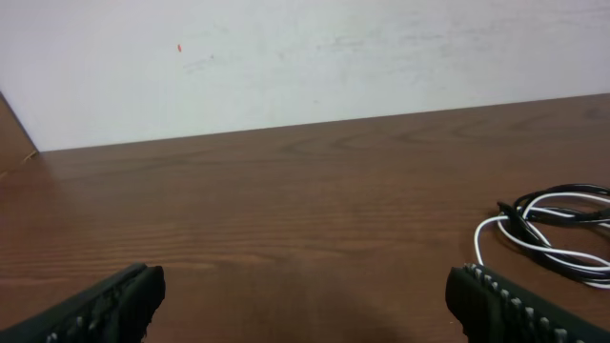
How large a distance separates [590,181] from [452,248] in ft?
0.74

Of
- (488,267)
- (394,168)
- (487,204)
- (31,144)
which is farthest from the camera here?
(31,144)

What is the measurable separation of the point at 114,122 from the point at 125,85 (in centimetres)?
8.0

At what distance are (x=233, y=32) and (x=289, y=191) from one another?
0.28 metres

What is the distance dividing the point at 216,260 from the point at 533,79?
2.062ft

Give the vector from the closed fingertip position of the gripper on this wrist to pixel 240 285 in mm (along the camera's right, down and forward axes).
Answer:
(-63, 75, 201)

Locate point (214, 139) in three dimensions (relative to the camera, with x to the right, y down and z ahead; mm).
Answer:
(-174, -61, 584)

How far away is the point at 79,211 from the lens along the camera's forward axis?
1.400ft

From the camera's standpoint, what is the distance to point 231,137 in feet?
1.91

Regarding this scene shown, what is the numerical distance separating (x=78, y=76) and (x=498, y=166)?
0.68 m

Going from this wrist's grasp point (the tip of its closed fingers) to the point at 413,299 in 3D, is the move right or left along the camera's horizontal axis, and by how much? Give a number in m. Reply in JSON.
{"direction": "right", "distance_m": 0.092}

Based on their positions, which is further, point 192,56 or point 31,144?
point 31,144

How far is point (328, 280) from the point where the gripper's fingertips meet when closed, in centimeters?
20.9

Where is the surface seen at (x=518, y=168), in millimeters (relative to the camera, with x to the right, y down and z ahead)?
(286, -5, 417)

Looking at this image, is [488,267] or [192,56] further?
[192,56]

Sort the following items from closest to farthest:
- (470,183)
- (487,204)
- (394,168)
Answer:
1. (487,204)
2. (470,183)
3. (394,168)

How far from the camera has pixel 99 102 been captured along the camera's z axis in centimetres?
54.7

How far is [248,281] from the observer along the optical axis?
0.30 meters

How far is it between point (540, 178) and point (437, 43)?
273 mm

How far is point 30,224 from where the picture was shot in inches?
16.09

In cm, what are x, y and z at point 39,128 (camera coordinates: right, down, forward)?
(-49.9, -8.1, 57.0)

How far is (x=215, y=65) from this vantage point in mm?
522

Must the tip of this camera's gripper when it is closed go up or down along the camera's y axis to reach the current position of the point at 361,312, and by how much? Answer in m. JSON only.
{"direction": "down", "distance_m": 0.085}

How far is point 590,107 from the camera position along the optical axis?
1.821 feet

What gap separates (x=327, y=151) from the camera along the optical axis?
50.4 cm

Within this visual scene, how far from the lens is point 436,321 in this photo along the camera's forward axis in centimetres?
24.8

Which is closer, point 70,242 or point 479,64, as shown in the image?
point 70,242
